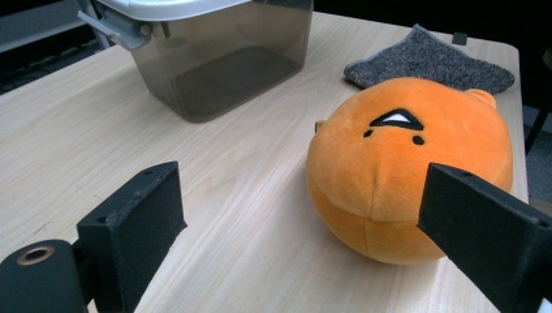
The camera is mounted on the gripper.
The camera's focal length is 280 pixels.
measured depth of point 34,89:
38.8 cm
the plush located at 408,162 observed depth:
13.6 cm
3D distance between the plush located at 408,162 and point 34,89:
48.1 cm
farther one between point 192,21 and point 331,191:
point 192,21
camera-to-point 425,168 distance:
13.6 cm
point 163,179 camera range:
8.1 cm
